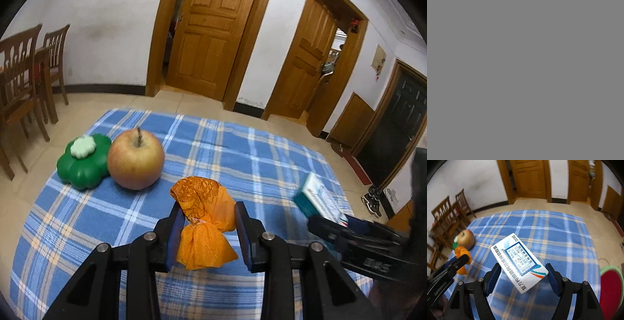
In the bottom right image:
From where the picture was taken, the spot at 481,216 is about 1.6 m away.
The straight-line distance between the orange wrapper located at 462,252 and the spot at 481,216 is 1.9 m.
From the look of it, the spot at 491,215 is 0.3 m from the camera.
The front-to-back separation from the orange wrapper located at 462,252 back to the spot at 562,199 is 1.2 m.
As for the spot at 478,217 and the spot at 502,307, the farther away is the spot at 478,217.
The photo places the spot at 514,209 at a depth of 1.5 m.
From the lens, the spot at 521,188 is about 1.6 m away.
